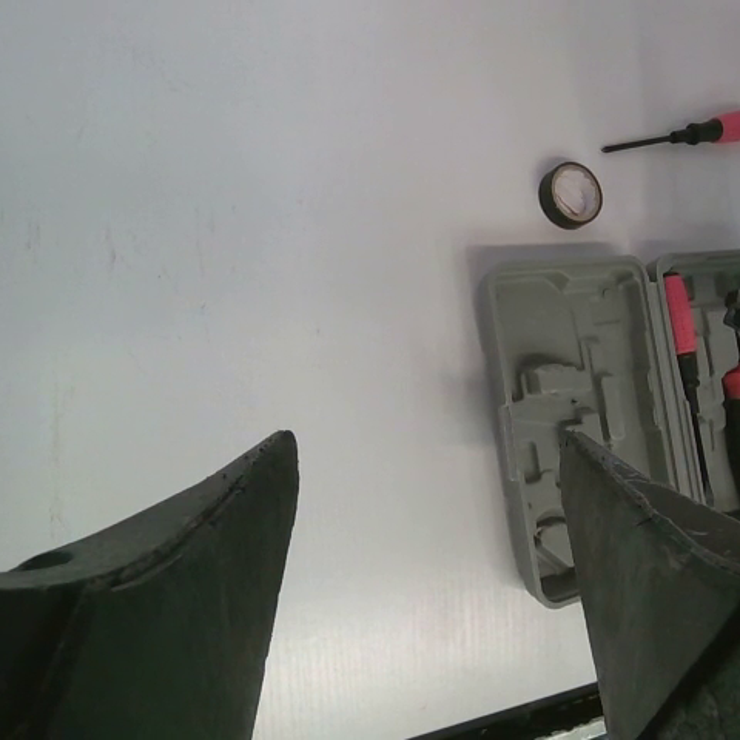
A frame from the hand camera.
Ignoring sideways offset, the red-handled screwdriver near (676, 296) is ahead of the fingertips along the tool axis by 214 mm.
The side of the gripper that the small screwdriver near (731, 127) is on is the right.
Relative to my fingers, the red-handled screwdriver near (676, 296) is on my right.
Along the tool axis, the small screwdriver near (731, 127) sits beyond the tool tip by 345 mm.
